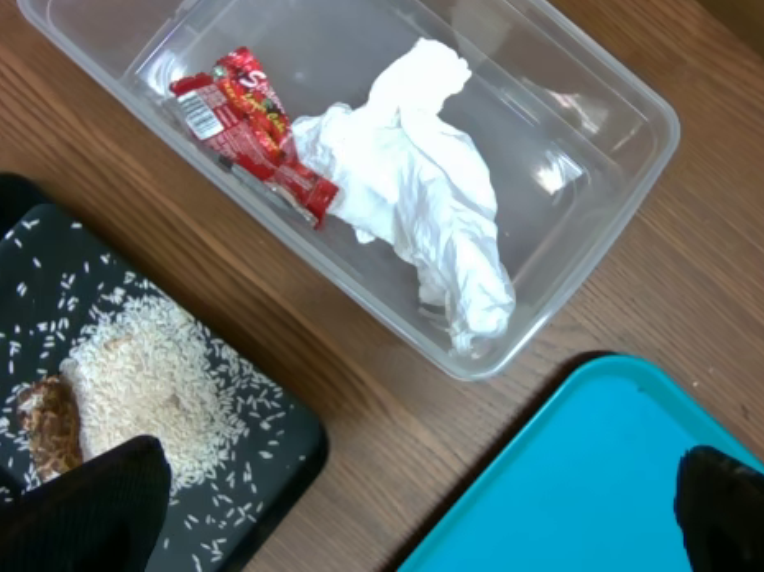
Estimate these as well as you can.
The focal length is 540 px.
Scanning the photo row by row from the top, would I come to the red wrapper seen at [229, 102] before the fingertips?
Yes.
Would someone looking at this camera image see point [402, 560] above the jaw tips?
No.
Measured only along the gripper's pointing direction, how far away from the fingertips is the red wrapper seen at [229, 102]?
Looks like 29.3 cm.
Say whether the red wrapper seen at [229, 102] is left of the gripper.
yes
